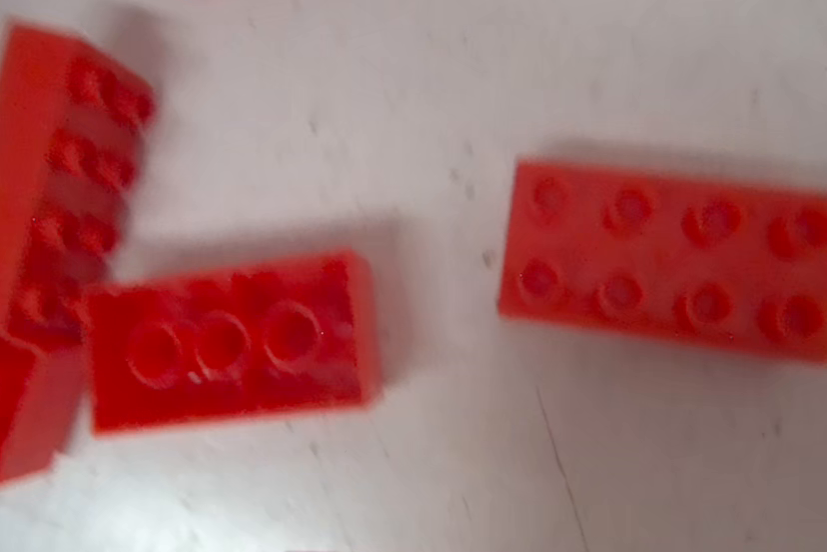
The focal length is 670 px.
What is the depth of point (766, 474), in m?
0.145
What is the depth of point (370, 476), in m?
0.161
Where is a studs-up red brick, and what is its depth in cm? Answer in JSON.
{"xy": [665, 258], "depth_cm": 13.4}
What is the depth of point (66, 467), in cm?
17.6
